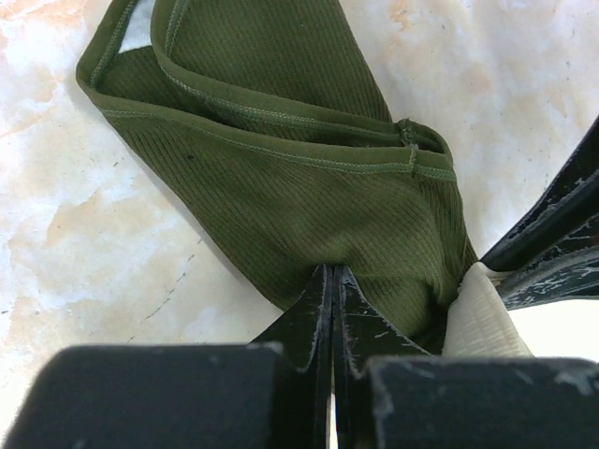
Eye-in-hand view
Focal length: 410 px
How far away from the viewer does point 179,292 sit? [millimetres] Looks like 147 mm.
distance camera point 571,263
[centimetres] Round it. Roughly 11 cm.
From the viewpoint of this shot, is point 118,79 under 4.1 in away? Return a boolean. False
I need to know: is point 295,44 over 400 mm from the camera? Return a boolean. False
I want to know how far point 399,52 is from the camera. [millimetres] 176 mm from the camera.
